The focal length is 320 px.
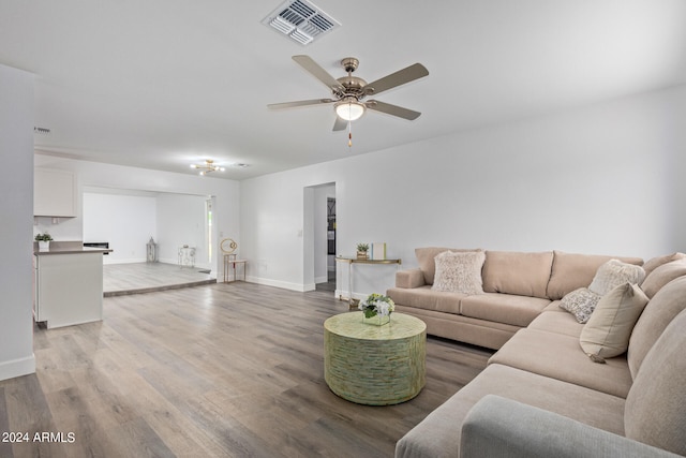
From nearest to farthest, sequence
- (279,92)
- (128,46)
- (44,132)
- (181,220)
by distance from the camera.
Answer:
(128,46) < (279,92) < (44,132) < (181,220)

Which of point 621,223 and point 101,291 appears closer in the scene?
point 621,223

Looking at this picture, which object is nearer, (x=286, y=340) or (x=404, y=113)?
(x=404, y=113)

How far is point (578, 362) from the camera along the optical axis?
1805mm

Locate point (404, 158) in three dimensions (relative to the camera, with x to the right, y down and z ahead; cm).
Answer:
(96, -110, 498)

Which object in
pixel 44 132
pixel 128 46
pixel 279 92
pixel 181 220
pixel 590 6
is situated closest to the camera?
pixel 590 6

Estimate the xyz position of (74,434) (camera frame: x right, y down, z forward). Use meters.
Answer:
(-1.61, 1.23, 1.92)

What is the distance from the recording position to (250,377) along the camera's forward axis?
2.69m

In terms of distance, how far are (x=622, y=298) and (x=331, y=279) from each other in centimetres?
664

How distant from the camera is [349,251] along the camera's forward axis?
227 inches

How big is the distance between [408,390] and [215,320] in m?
3.10

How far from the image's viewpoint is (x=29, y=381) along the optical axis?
8.53ft

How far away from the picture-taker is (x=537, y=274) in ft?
11.4

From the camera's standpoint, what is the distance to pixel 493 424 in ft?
3.10

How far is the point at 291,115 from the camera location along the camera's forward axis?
3.65m

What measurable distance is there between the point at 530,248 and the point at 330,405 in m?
2.97

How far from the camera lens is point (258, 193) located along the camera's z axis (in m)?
7.71

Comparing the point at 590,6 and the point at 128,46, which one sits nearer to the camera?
the point at 590,6

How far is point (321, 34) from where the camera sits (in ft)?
7.02

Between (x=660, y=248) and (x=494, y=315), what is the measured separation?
169 centimetres

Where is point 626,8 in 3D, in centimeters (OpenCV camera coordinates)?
(172, -134, 195)

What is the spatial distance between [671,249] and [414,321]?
259 cm

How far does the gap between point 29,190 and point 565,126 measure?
208 inches
